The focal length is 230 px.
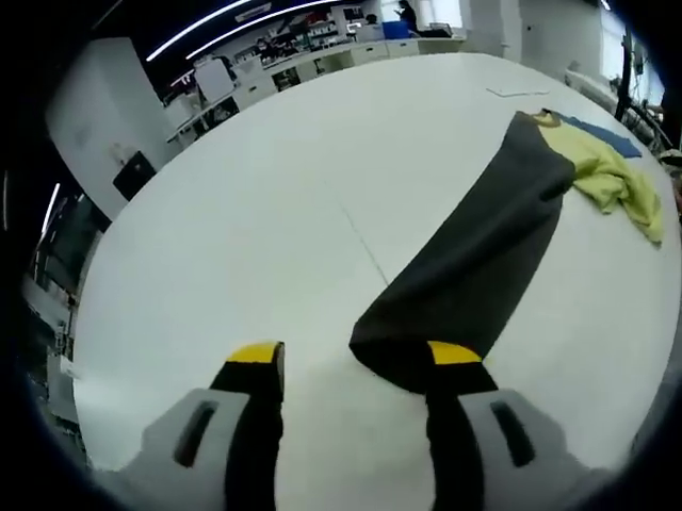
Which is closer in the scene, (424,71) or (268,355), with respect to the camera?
(268,355)

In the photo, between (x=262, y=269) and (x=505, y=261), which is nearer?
(x=505, y=261)

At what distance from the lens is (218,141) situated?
20.38 inches

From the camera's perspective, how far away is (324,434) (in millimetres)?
114

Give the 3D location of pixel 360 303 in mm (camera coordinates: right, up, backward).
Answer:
(7, -41, -165)

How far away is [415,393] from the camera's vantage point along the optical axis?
0.393ft

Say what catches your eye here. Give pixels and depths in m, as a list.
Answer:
- dark sleeve (480,256): 0.156 m

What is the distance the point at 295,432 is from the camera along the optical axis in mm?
118

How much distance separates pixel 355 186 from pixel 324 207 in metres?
0.041

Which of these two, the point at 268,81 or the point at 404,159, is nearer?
the point at 404,159

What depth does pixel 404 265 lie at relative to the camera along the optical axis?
0.571 feet

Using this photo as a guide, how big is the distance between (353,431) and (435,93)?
55.0cm

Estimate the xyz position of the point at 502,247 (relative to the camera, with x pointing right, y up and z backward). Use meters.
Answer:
(0.125, 0.002, -0.155)

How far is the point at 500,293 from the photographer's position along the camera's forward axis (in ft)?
0.455

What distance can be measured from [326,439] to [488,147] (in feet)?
1.155

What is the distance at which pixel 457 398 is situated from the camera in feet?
0.191

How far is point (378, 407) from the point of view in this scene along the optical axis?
0.120 m

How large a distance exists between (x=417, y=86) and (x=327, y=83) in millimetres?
320
